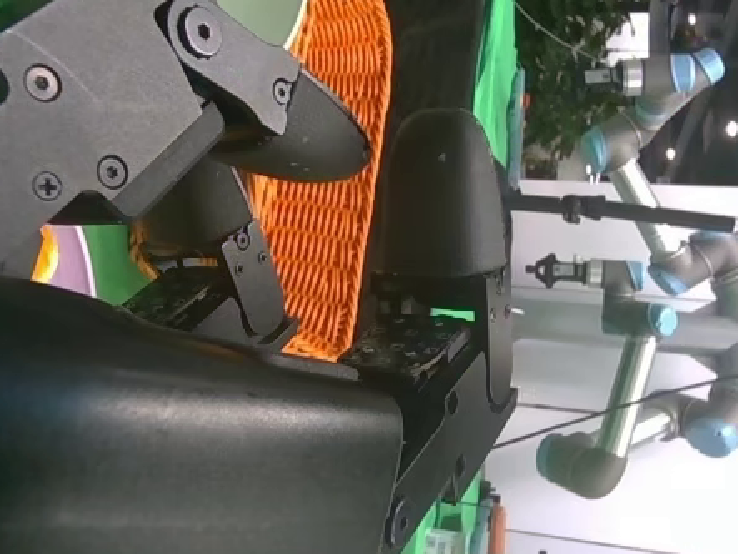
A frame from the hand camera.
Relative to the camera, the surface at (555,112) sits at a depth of 4.25 meters.
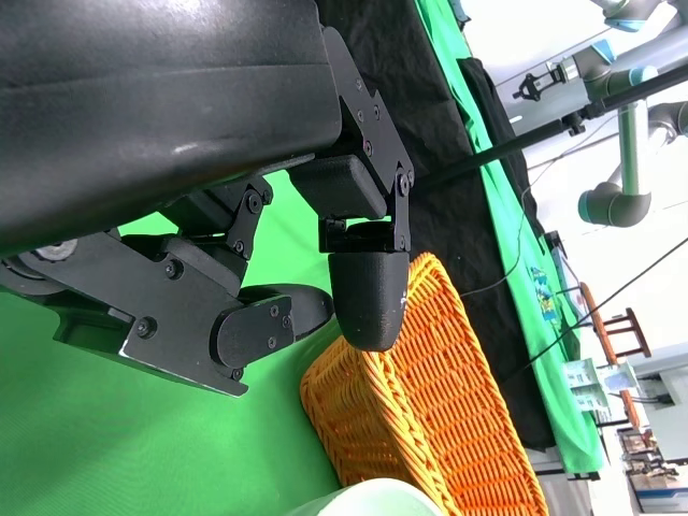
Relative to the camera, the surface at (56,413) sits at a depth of 0.17 meters.
